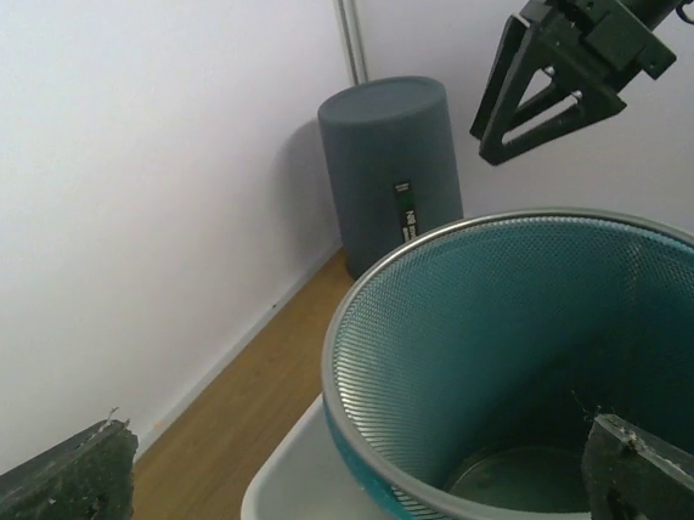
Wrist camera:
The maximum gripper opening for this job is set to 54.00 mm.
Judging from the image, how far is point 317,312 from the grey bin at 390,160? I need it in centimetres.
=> around 27.7 cm
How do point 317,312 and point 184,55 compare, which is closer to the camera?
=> point 184,55
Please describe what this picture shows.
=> A teal mesh basket stands in front of a dark grey cylindrical object in the corner of a white-walled room, with dark gripper fingers at the lower edges and a black mechanical part at the upper right.
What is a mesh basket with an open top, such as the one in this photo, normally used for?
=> Holding waste or small items
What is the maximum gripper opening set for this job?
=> 54.00 mm
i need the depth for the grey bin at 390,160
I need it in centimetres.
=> around 66.3 cm
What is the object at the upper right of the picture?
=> It is a black mechanical part with an angular, open frame, resembling a robot gripper.
